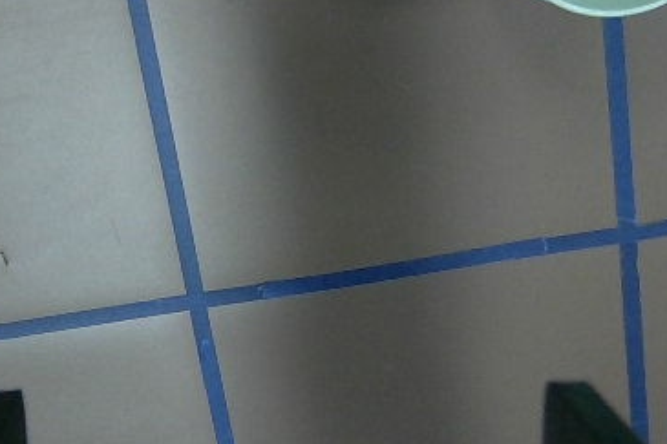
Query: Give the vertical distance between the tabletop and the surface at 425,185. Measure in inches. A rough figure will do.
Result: 0
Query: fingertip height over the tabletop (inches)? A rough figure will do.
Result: 12
